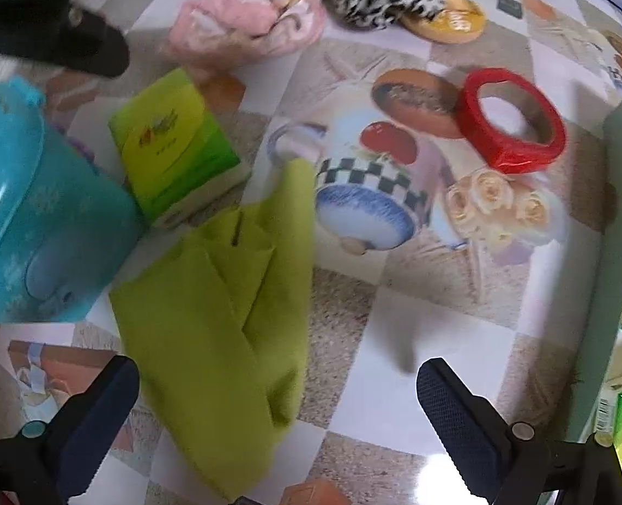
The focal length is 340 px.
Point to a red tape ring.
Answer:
(509, 127)

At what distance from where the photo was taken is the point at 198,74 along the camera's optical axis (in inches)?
5.92

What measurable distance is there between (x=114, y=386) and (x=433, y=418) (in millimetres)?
100

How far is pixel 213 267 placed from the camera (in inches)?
4.58

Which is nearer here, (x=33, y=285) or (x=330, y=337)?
(x=33, y=285)

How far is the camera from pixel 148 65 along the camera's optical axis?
6.45 inches

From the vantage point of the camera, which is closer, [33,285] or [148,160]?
[33,285]

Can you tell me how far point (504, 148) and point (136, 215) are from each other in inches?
6.38

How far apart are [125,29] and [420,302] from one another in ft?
0.847

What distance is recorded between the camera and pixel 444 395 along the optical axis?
89 mm

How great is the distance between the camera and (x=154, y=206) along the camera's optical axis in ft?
0.401

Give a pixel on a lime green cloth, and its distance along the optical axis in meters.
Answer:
(231,307), 0.114 meters

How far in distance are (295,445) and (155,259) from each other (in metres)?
0.102

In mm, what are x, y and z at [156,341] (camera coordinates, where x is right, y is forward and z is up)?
(-57, 113, -34)

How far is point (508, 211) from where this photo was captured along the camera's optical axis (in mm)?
132

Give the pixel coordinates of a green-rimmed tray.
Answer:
(611, 228)

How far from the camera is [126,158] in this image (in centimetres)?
12.6

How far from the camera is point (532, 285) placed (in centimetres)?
12.6

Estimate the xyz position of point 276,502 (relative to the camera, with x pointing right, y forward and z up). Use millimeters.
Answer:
(-12, 115, -108)
